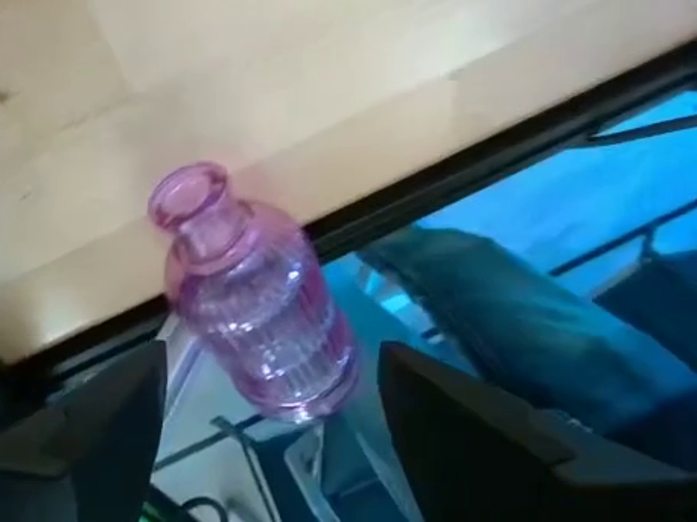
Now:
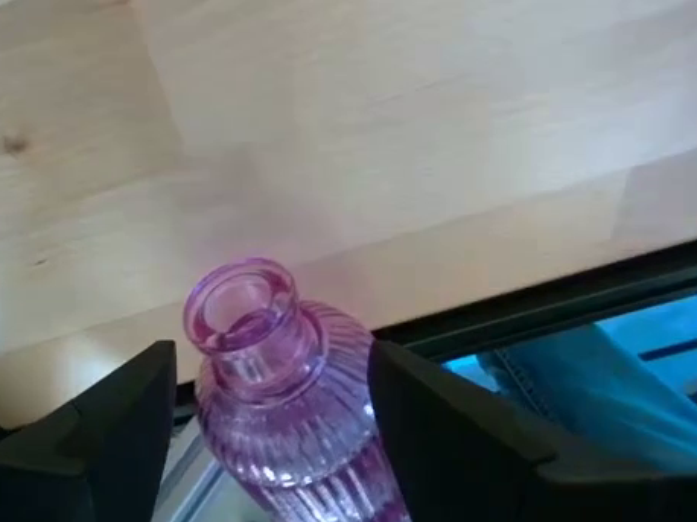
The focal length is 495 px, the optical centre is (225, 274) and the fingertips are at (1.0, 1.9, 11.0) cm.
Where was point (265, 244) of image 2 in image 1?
[203, 157]
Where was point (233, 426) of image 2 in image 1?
[200, 298]
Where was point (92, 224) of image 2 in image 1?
[64, 156]
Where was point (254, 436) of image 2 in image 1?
[216, 300]
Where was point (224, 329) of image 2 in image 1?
[178, 212]
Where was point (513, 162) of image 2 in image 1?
[373, 70]
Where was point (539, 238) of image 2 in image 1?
[401, 132]
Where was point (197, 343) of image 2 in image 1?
[159, 224]
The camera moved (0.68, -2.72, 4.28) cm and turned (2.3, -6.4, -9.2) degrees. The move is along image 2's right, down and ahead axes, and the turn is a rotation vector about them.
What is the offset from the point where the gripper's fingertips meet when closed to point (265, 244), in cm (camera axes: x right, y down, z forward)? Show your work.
Same point in image 1: (203, 157)
Lens distortion: small
With the camera's turn undone = (203, 157) rotated by (-2.3, 6.4, 9.2) degrees = (275, 180)
Shift in y = 180 - 244 = -64 px
Pixels from centre = 180 - 274 = -94 px
Depth = (focal length * move down - pixels from centre * move ahead) / shift = (495 * (-2.72) - (-94) * 4.28) / (-64) = (-1346.4 - (-402.32)) / (-64) = -944.08 / (-64) = 14.8 cm
Right of the camera = (x - centre x) * depth / focal length = (265 - 225) * 14.8 / 495 = 1.2 cm
Down from the camera = (y - centre y) * depth / focal length = (244 - 274) * 14.8 / 495 = -0.9 cm
From the fingertips = (right, down, depth) - fingertips = (1.2, -0.9, 14.8) - (1.0, 1.9, 11.0) = (0.2, -2.8, 3.8) cm
Would the fingertips close on that exact spot? no
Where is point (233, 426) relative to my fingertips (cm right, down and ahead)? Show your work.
Same point in image 1: (200, 298)
Lens distortion: small
With the camera's turn undone = (200, 298) rotated by (-2.3, 6.4, 9.2) degrees = (250, 318)
Shift in y = 318 - 426 = -108 px
Pixels from centre = 318 - 274 = 44 px
Depth = (focal length * move down - pixels from centre * move ahead) / shift = (495 * (-2.72) - 44 * 4.28) / (-108) = (-1346.4 - 188.32) / (-108) = -1534.72 / (-108) = 14.2 cm
Right of the camera = (x - centre x) * depth / focal length = (233 - 225) * 14.2 / 495 = 0.2 cm
Down from the camera = (y - centre y) * depth / focal length = (426 - 274) * 14.2 / 495 = 4.4 cm
From the fingertips = (right, down, depth) - fingertips = (0.2, 4.4, 14.2) - (1.0, 1.9, 11.0) = (-0.8, 2.5, 3.2) cm
Would the fingertips close on that exact spot? no
